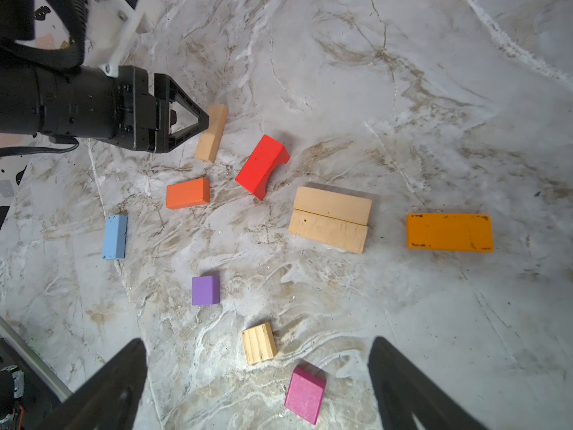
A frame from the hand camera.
Hit the yellow-orange block at (443,232) from its right side, as seen in the image: would it move toward the picture's middle? Answer: yes
If the magenta cube at (307,387) were moved slightly leftward in the frame, would it get farther from the light blue block at (116,223) in the image? Answer: no
If the gripper were directly over the yellow-orange block at (443,232) but should be over the red block at (269,156), which way should it shift to correct the error, left or right? Answer: left
If the yellow-orange block at (443,232) were picked up and set down right beside the light blue block at (116,223), would it have moved mostly toward the camera or away from the camera? Answer: away from the camera
Which side of the light blue block at (116,223) needs a block so the magenta cube at (307,387) can't slide sideways into it, left or right, from the camera's view? Answer: right
Rotating the picture 90 degrees counterclockwise, which would sit farther left, the light blue block at (116,223) or the magenta cube at (307,387)? Answer: the light blue block
